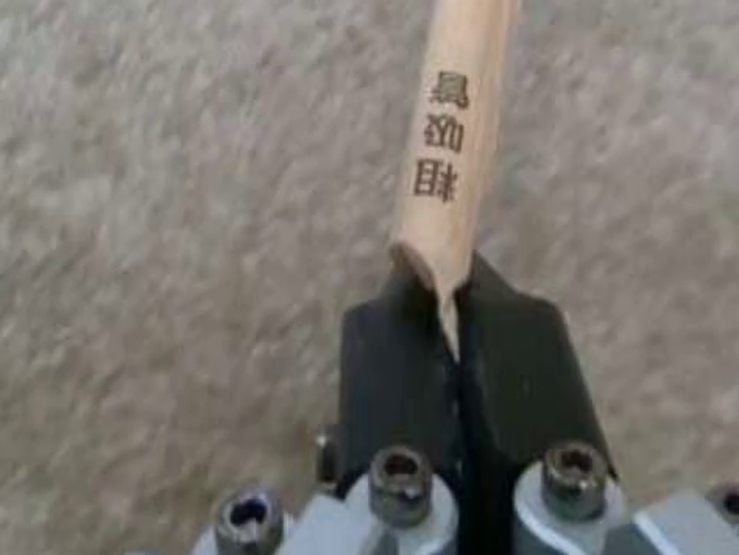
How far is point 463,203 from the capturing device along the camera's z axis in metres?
0.125

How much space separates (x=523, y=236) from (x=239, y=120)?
6.7 cm

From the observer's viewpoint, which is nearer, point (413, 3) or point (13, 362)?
point (13, 362)

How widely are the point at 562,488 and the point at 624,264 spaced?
71 millimetres

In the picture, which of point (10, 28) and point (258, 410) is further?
point (10, 28)

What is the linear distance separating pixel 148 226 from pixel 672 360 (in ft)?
0.339

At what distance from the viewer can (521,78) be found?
18.3 centimetres

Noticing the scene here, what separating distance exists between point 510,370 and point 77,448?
7.2 cm

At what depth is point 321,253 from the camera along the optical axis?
152 millimetres

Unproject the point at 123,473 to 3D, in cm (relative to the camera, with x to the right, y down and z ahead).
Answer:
(-4.0, 2.4, 12.4)

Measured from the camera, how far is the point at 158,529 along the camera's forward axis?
119 mm

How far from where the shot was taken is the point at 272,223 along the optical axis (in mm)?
156

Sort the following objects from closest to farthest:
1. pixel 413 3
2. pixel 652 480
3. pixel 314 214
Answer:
pixel 652 480
pixel 314 214
pixel 413 3

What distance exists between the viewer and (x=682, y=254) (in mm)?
153

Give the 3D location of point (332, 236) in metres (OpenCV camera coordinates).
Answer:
(-0.008, -0.006, 0.155)

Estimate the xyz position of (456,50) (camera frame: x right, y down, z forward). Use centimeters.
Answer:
(1.4, -2.9, 12.8)

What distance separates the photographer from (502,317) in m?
0.116

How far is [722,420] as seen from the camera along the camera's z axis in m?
0.133

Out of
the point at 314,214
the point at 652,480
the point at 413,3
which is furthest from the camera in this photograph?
the point at 413,3

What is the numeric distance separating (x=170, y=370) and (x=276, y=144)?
0.050 meters

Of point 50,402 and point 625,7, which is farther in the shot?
point 625,7

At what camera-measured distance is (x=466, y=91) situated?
0.415 ft

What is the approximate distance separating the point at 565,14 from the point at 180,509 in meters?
0.138
